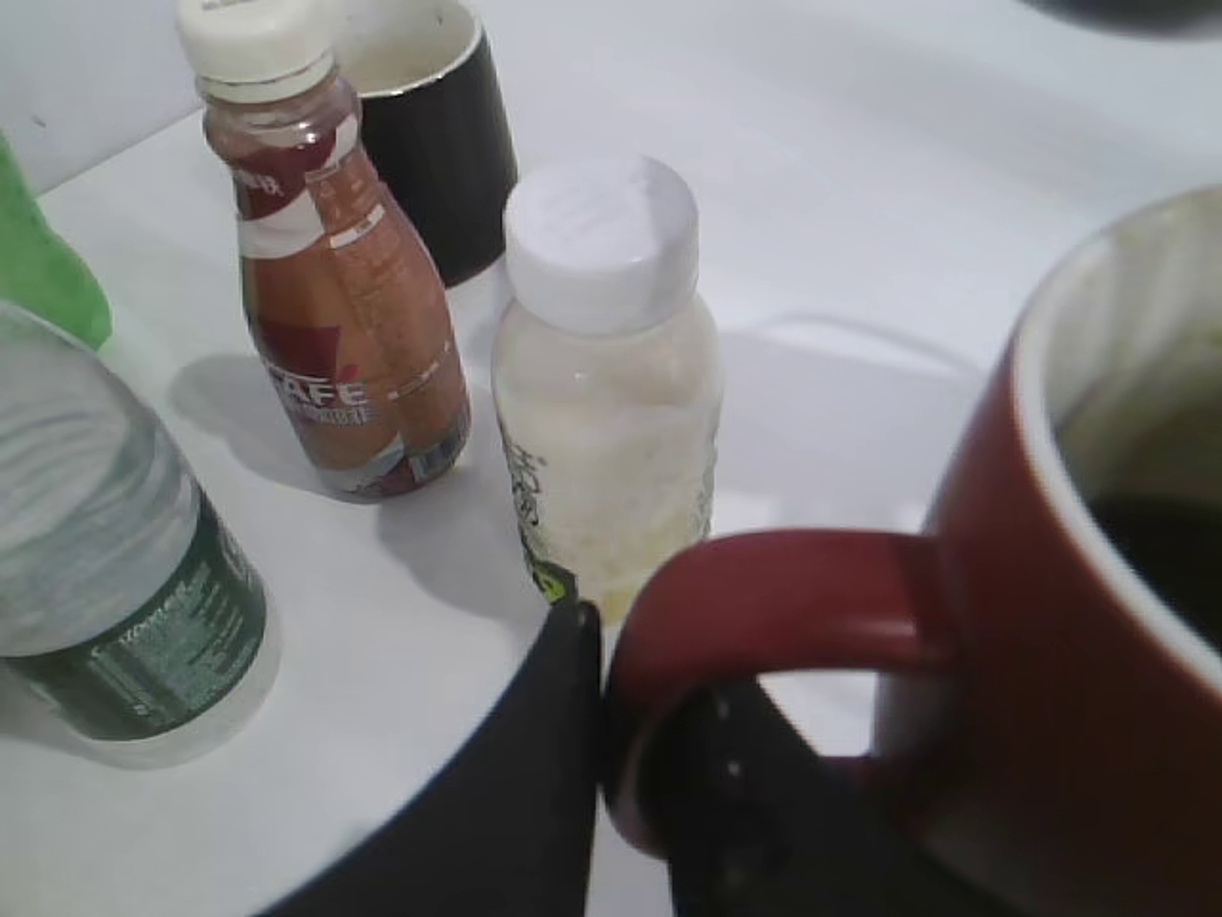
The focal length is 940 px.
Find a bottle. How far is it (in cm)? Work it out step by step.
Location: (604, 354)
Opposite edges: (497, 405), (721, 376)
Size in pixels = sqrt((721 - 497)^2 + (405 - 376)^2) = 226 px
Actual size: about 5.1 cm
Depth = focal length * actual size / size in pixels = 940 * 5.1 / 226 = 21.2 cm
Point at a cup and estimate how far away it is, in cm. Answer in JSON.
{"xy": [1045, 755], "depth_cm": 8.0}
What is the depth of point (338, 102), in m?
0.23
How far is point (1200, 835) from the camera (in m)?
0.07
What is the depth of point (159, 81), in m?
0.47
